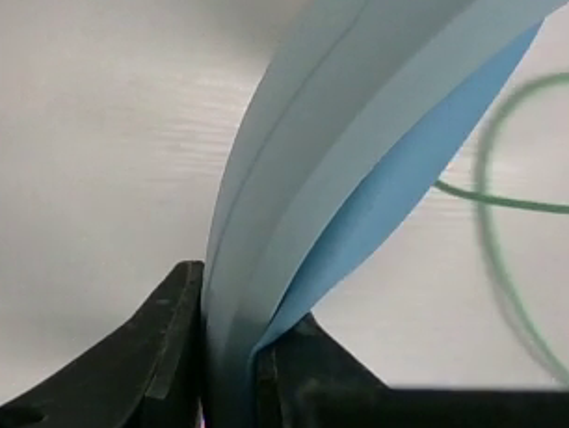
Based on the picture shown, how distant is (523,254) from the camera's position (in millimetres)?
353

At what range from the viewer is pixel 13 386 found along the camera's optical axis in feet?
0.935

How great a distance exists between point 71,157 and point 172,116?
0.136 feet

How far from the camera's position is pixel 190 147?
11.32 inches

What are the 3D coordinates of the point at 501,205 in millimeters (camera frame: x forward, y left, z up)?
(342, -101, 4)

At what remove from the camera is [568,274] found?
36.4 centimetres

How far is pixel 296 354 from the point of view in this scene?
95mm

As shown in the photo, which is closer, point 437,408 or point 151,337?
point 437,408

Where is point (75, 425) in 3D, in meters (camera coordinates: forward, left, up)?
(0.069, 0.020, -0.020)

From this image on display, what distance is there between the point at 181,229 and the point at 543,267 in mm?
181

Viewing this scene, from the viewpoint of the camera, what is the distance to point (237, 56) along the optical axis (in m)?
0.285

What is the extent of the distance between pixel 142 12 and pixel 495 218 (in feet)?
0.608

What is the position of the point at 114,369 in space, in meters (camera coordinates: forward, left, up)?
(0.090, 0.021, -0.019)

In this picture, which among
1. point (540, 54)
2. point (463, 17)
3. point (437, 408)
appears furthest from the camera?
point (540, 54)

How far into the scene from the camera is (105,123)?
0.274 metres

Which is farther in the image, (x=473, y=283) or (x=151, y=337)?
(x=473, y=283)

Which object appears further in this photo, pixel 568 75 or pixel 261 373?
pixel 568 75

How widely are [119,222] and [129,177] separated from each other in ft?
0.060

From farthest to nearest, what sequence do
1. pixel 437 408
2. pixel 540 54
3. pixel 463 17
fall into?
pixel 540 54 → pixel 463 17 → pixel 437 408

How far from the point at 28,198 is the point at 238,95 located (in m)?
0.090

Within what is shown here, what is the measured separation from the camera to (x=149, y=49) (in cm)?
27.4

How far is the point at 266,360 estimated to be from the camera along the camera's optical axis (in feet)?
0.310
